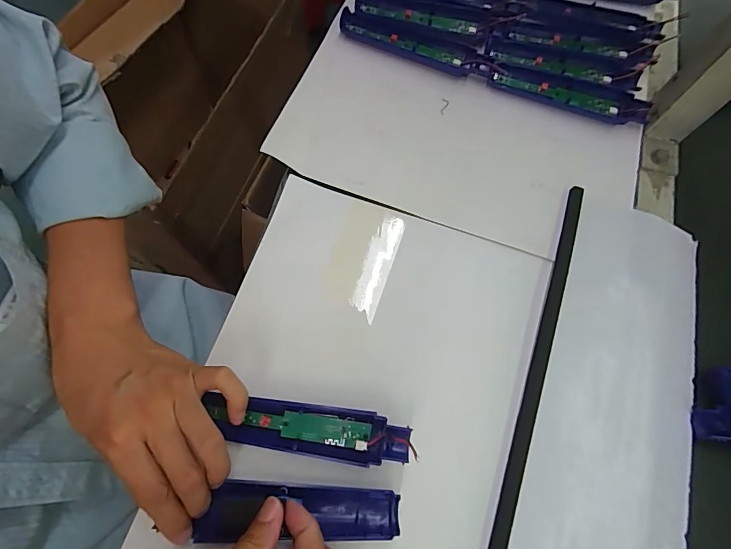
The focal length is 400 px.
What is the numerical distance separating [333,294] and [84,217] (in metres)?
0.205

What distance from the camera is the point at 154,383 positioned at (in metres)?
0.260

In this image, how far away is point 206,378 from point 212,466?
0.056m

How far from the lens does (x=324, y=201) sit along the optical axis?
384mm

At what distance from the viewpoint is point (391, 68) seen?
44.4cm

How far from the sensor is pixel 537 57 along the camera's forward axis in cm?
45.3

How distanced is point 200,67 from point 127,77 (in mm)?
205

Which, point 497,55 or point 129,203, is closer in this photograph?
point 129,203

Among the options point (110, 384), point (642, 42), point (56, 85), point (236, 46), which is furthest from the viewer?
point (236, 46)

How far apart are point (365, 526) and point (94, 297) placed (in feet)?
0.833

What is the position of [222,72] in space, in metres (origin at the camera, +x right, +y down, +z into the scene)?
(-0.385, -0.542, 1.064)

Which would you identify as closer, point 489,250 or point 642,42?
point 489,250

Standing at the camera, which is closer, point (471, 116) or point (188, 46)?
point (471, 116)

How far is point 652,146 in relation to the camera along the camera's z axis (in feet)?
1.435

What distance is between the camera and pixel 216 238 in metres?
0.803

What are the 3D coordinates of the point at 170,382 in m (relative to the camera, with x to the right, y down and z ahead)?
(-0.130, 0.072, 0.264)

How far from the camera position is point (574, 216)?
1.290 feet

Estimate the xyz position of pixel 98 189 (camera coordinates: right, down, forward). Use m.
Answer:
(-0.208, -0.066, 0.309)

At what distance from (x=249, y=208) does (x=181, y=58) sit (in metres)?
0.621

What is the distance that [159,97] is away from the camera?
1101 millimetres

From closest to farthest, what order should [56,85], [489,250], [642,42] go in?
[56,85]
[489,250]
[642,42]

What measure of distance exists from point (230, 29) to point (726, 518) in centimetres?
124.4

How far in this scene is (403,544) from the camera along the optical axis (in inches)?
11.96
